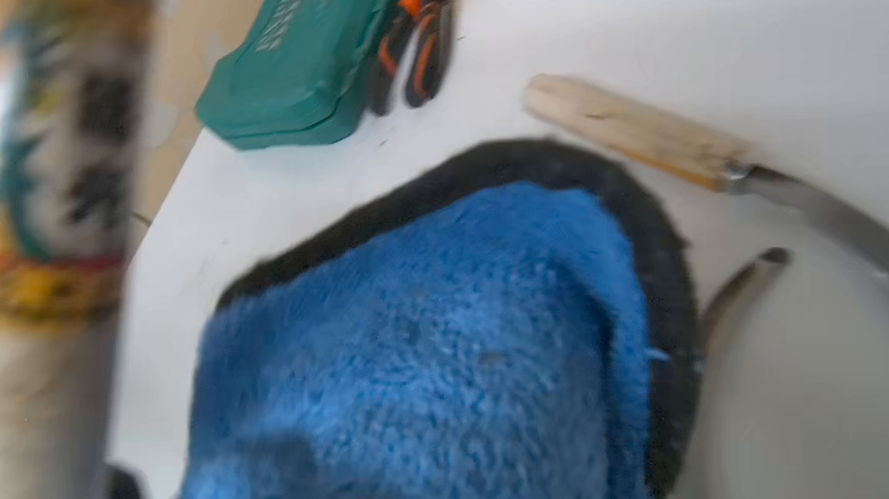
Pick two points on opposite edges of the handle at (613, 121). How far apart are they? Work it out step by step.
True size: about 12.8 cm
Opposite edges: (527, 87), (730, 167)
Size in the image = sqrt((730 - 527)^2 + (167 - 87)^2) = 218 px
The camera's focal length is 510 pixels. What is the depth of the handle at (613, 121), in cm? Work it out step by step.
Distance = focal length * true size / size in the image = 510 * 12.8 / 218 = 29.9 cm
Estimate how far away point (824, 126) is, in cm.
23.5
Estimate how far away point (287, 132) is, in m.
0.450
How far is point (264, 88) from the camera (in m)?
0.437
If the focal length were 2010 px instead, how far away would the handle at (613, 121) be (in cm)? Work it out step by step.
Distance = focal length * true size / size in the image = 2010 * 12.8 / 218 = 118.0 cm
